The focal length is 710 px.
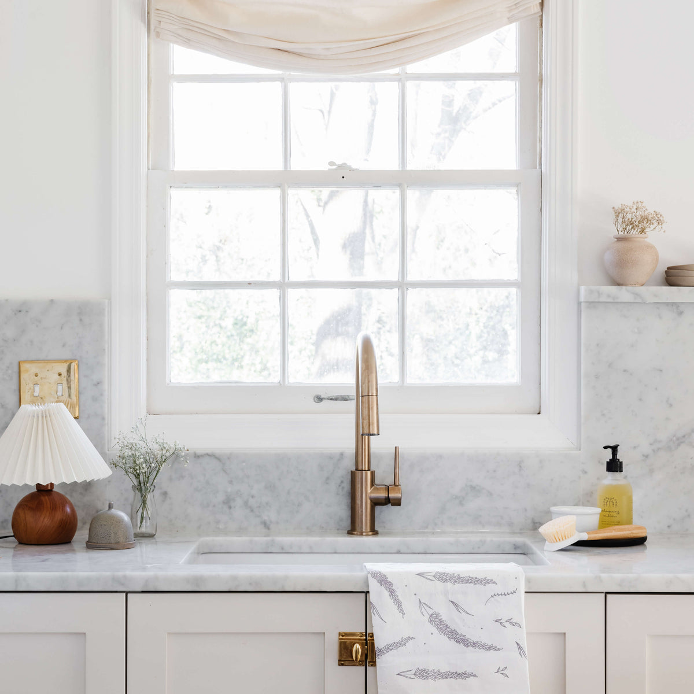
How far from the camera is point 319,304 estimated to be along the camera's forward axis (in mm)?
1939

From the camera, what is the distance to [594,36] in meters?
1.86

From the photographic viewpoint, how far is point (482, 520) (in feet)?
5.92

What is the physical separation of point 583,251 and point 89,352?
4.32ft

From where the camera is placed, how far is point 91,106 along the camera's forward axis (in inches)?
73.2

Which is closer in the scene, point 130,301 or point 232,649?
point 232,649

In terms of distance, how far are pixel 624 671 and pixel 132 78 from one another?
1784mm

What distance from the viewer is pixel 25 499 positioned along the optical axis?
165 cm

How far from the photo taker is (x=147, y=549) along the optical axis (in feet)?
5.21

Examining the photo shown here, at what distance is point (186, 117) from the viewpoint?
1.96m

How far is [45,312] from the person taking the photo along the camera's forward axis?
1.84 meters

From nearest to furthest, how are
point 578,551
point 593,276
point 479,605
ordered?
point 479,605 < point 578,551 < point 593,276

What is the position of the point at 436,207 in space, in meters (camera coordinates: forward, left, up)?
(1.94, -0.24, 0.38)

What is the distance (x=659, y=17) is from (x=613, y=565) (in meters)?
1.40

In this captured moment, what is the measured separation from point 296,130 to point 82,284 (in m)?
0.71

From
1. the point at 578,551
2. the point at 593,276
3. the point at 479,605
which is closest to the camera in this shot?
the point at 479,605

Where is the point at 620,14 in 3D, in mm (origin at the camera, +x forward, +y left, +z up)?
(1856, -716, 870)

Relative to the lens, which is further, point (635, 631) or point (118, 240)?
point (118, 240)

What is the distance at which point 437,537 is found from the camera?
1.74 metres

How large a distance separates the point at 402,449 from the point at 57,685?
0.92 m

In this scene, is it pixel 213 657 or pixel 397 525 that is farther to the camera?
pixel 397 525

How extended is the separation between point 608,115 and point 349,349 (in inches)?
36.0

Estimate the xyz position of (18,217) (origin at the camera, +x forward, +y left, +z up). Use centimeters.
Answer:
(185, 86, 34)
